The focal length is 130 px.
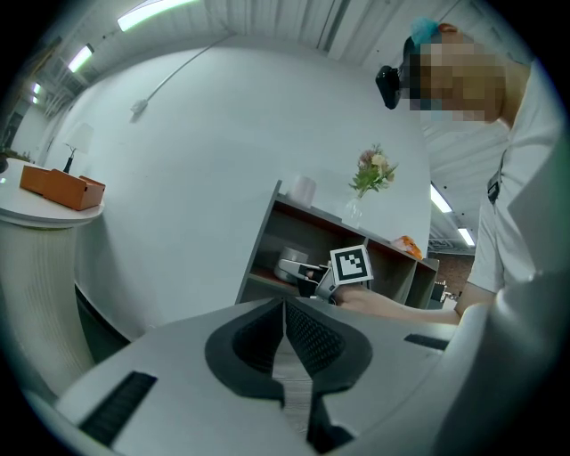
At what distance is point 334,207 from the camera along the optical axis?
527mm

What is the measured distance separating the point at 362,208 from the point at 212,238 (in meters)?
0.633

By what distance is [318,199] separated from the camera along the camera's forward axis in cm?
52.0

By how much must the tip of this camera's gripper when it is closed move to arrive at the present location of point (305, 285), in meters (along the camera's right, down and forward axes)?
(0.037, 0.080, 0.187)

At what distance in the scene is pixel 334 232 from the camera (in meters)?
0.490

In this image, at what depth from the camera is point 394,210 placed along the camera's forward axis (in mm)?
579

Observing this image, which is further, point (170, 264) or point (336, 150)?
point (336, 150)

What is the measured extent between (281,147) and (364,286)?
0.568 m

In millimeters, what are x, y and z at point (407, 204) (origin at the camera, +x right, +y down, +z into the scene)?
(686, -135, 601)

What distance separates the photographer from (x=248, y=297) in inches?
17.53

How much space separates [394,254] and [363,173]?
35.5 centimetres

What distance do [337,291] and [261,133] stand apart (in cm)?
64.2

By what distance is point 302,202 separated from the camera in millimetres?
386

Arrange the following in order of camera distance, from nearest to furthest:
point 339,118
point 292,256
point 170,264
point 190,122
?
point 292,256
point 170,264
point 190,122
point 339,118

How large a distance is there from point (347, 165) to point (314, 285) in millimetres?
549

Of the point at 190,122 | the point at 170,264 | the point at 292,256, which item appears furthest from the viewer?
the point at 190,122

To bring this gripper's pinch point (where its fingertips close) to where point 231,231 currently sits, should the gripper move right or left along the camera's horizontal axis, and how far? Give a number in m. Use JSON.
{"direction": "left", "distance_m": 0.208}

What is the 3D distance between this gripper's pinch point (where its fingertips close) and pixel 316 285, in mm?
177

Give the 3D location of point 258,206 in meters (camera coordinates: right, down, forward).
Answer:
(-0.100, -0.082, 0.487)

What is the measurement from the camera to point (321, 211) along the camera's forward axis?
19.73 inches

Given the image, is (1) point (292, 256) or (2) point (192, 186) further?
(2) point (192, 186)

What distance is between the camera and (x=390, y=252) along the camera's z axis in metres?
0.469

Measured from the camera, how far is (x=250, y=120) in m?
0.516

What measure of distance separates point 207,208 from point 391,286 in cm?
85.8

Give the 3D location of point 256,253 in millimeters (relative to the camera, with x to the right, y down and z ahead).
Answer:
(-102, 89, 463)

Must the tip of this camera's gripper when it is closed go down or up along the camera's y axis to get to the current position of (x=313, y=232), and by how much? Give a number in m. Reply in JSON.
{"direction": "up", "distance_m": 0.039}

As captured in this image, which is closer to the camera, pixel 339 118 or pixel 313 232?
pixel 313 232
